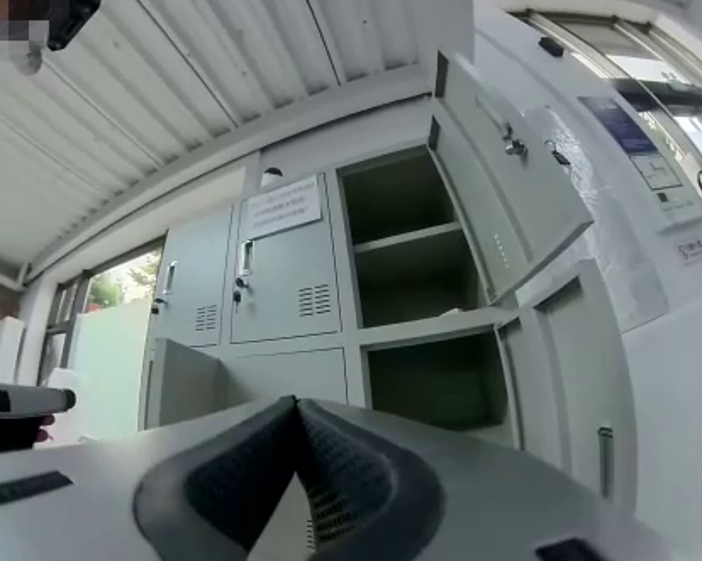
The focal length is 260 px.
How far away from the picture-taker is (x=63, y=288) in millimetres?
2227

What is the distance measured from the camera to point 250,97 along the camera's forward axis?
1.304 meters

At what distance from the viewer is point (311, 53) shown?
1.147 m

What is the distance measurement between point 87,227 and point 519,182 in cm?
313.2

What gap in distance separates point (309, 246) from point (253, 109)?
1413 mm

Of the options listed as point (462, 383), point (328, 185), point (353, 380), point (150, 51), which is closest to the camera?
point (353, 380)

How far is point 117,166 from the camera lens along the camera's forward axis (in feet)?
4.652

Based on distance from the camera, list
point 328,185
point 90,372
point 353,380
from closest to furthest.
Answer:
point 353,380 → point 328,185 → point 90,372

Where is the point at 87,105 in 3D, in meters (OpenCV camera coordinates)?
(-1.653, -1.173, 0.914)

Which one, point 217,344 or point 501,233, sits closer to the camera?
point 501,233

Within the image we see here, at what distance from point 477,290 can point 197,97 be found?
1.787 m

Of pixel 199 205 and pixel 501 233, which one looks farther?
pixel 199 205

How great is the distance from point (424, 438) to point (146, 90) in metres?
1.978

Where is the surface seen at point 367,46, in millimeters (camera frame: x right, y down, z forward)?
(154, -1317, 1169)

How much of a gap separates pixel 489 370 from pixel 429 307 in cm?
26.7

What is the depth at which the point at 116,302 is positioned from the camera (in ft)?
6.160

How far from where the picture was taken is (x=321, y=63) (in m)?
1.216

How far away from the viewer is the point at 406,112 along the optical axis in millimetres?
1321

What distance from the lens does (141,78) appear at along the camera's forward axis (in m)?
0.949

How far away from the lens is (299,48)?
3.630ft

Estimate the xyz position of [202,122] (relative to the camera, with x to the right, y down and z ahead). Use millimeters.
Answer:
(-953, -1076, 1361)

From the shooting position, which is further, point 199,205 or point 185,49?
point 199,205

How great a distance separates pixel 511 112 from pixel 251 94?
1.593 metres
